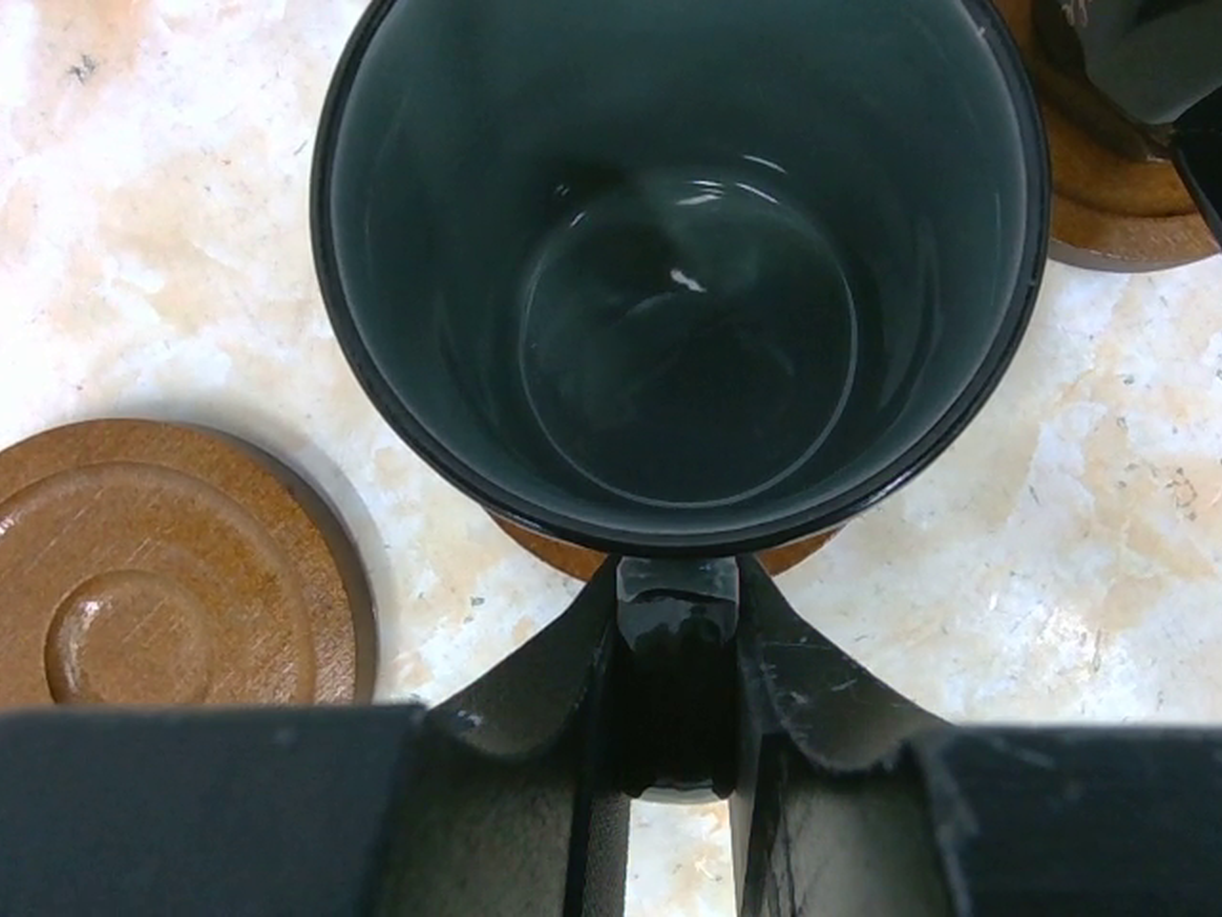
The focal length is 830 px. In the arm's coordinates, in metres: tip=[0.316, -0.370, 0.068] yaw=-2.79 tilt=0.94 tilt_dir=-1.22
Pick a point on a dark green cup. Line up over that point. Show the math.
Dark green cup: at (680, 287)
Going straight down, the gripper lands at: (682, 565)
Gap right in the picture ≈ 0.000 m
Gap up in the picture ≈ 0.058 m
Picture right, in the arm's axes = (cos(yaw), sin(yaw)) = (cos(-2.79), sin(-2.79)) = (-0.939, -0.344)
Picture up, in the arm's axes = (-sin(yaw), cos(yaw)) = (0.344, -0.939)
Move = gap right × picture right + gap up × picture up = 0.000 × (-0.939, -0.344) + 0.058 × (0.344, -0.939) = (0.020, -0.054) m
New position = tip + move = (0.316, -0.370) + (0.020, -0.054) = (0.336, -0.424) m
Length of the move = √(0.020² + (-0.054)²) = 0.058 m
Lined up before the move (within 0.02 m)? 0.058 ≥ 0.02, so no
